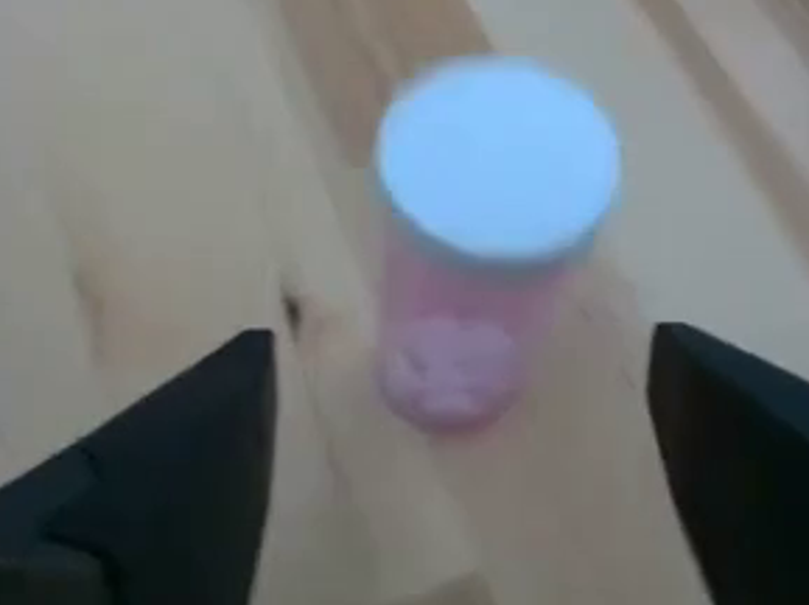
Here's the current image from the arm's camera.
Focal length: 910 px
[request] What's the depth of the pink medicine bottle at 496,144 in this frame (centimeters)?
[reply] 10.0 cm
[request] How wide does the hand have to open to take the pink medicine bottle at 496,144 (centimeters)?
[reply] 2.2 cm
